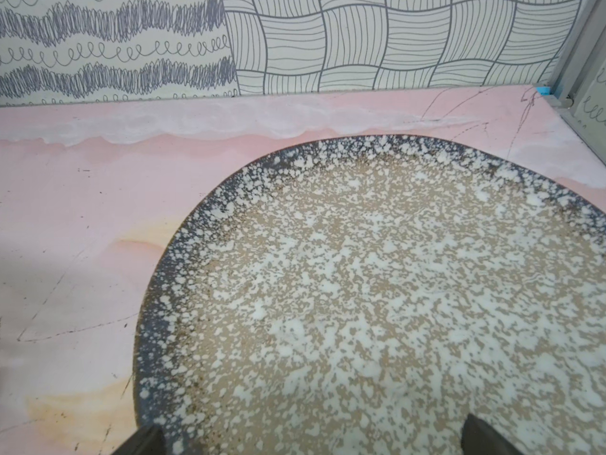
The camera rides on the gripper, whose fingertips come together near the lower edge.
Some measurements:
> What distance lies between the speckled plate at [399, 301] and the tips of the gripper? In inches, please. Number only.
4.2
